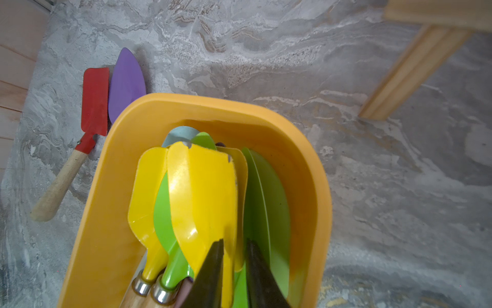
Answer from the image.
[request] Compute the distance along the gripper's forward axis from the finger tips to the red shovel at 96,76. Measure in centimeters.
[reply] 20.6 centimeters
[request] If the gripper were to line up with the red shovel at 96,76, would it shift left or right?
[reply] Left
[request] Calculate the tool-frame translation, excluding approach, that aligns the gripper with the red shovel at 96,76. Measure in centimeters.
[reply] Left by 20.6 centimeters / up by 6.8 centimeters
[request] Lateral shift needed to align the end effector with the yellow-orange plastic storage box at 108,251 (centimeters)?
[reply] Left by 11.4 centimeters
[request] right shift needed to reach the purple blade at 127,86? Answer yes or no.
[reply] No
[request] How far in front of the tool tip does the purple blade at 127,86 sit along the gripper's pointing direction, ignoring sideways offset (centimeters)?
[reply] 17.3 centimeters
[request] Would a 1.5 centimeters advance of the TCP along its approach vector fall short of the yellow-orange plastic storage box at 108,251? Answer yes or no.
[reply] Yes
